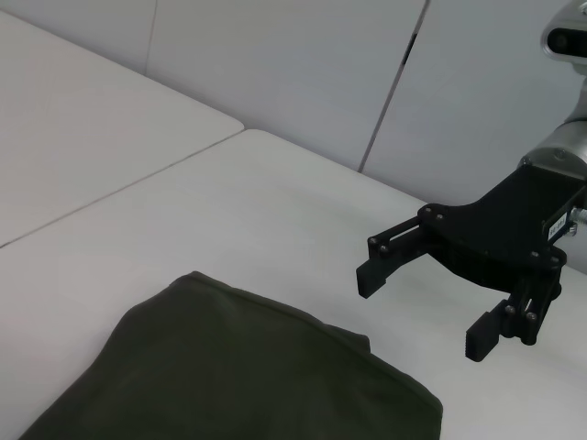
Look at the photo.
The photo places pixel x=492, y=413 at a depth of 0.46 metres.
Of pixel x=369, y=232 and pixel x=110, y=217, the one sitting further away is pixel x=369, y=232.
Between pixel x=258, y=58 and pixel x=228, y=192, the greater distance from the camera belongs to pixel x=258, y=58.
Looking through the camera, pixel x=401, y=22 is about 0.71 metres away.
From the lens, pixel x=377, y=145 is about 0.79 metres away.
